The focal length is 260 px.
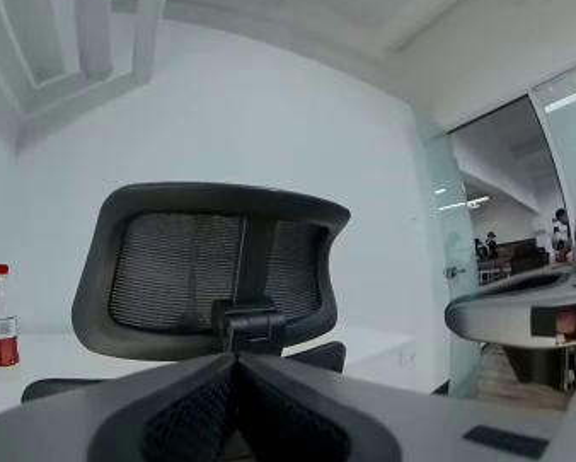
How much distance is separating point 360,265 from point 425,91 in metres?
2.283

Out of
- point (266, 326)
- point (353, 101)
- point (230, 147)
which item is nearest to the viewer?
point (266, 326)

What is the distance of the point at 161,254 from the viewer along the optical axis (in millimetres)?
223

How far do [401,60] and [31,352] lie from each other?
374.5cm

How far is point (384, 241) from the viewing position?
1.603 metres

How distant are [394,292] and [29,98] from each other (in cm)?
217.6

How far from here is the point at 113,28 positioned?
0.911m

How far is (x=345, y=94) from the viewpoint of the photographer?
169.9 centimetres

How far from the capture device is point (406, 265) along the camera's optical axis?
5.564 feet

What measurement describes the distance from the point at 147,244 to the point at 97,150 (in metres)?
0.926

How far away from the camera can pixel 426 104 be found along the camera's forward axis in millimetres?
2537

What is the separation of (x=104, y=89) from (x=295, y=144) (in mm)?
983

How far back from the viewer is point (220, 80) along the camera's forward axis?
1186mm

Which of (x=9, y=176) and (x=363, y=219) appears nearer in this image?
(x=9, y=176)

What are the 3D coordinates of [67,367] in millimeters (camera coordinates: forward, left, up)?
(396, 473, -313)

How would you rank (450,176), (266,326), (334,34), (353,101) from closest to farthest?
(266,326), (353,101), (334,34), (450,176)

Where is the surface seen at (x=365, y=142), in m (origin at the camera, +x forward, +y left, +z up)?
(1.693, -0.531, 0.588)

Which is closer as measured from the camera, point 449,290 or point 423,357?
point 423,357

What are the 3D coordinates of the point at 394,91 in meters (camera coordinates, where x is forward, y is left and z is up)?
(2.431, -1.127, 1.401)

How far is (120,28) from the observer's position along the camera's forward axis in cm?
93.3

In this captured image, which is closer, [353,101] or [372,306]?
[372,306]

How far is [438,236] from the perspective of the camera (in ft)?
6.540

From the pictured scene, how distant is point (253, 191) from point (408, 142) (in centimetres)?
219.0
